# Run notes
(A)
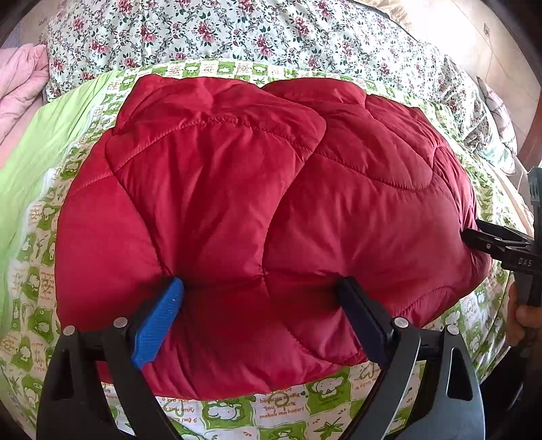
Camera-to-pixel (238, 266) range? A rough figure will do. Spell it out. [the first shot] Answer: ten centimetres
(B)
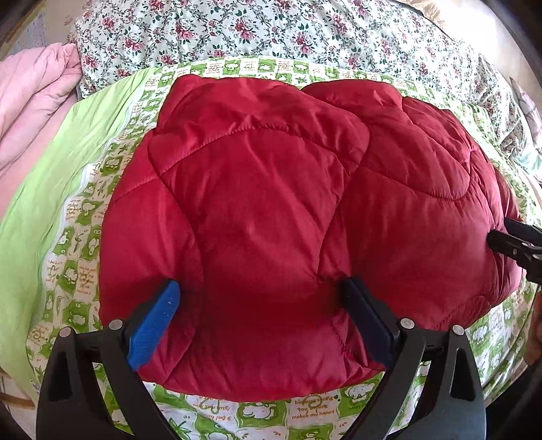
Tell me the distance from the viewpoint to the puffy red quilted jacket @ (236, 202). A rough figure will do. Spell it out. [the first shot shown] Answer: eleven centimetres
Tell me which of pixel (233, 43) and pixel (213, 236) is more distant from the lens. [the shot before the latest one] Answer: pixel (233, 43)
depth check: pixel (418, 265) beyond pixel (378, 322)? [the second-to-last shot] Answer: yes
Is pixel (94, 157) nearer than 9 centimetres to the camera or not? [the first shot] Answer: no
